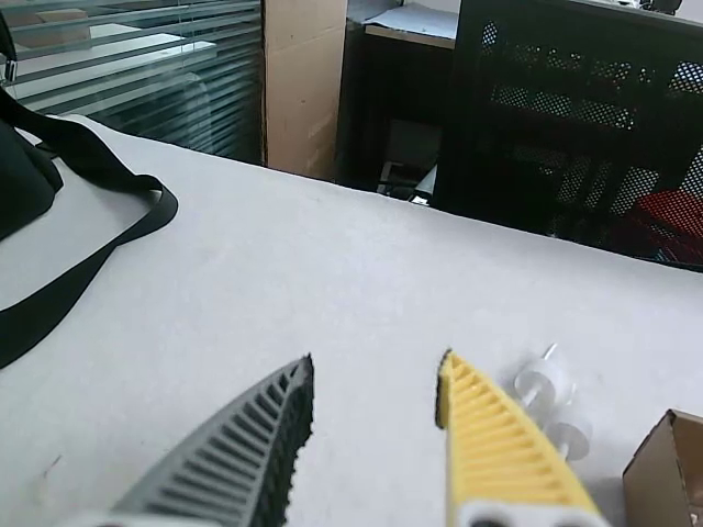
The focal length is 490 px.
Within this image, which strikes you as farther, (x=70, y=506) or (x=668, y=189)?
(x=668, y=189)

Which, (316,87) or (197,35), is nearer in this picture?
(197,35)

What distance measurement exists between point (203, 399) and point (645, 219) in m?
0.52

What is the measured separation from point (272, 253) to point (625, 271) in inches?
11.59

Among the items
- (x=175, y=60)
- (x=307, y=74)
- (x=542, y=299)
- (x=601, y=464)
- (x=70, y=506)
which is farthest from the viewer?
(x=307, y=74)

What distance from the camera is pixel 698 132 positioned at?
1.543 feet

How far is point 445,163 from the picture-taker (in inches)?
25.13

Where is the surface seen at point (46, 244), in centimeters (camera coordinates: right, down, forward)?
(-21.9, -1.5, 35.7)

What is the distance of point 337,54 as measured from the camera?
1.25 metres

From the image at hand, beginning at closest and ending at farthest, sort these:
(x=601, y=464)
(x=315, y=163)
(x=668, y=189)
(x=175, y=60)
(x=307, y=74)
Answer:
(x=601, y=464) → (x=668, y=189) → (x=175, y=60) → (x=307, y=74) → (x=315, y=163)

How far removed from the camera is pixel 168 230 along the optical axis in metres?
0.39

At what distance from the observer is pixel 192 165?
49.4 cm

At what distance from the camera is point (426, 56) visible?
5.337 ft

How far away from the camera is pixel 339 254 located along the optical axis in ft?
1.29

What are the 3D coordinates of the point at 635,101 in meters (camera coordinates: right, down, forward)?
(0.270, -0.156, 0.474)

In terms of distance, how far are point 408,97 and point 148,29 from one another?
111.9 centimetres

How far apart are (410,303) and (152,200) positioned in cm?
23.7

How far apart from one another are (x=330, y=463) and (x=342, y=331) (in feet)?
0.31

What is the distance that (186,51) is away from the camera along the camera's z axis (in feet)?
2.85

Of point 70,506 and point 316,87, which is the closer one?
point 70,506

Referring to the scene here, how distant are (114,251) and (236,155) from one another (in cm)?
75.3

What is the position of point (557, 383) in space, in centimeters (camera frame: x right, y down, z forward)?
(12.4, 7.2, 30.2)

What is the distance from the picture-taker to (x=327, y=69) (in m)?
1.21
